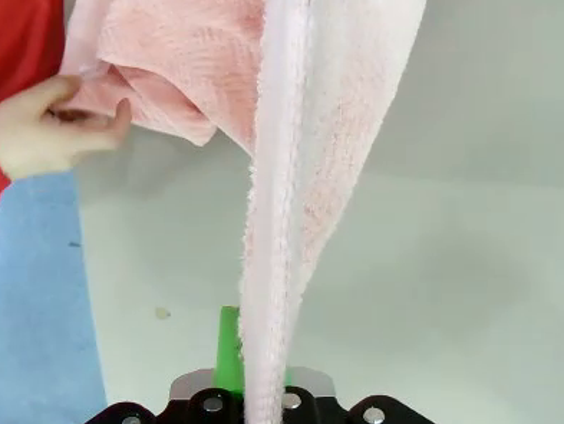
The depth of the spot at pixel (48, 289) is 1.811 m.
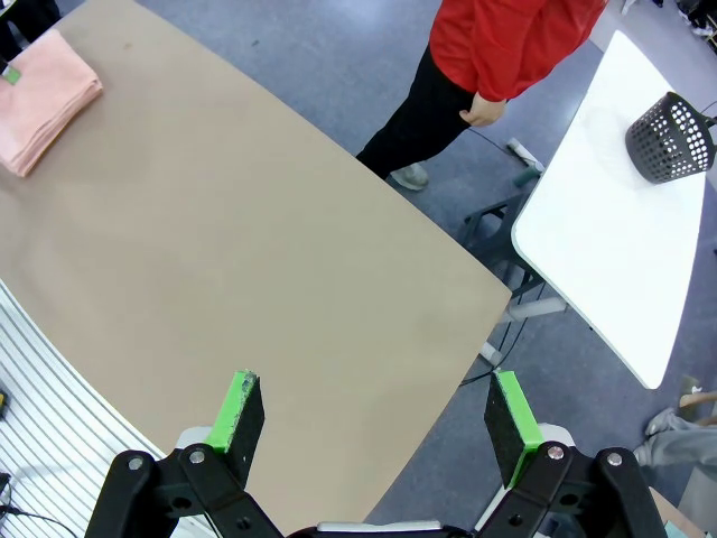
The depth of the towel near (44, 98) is 0.548 m.
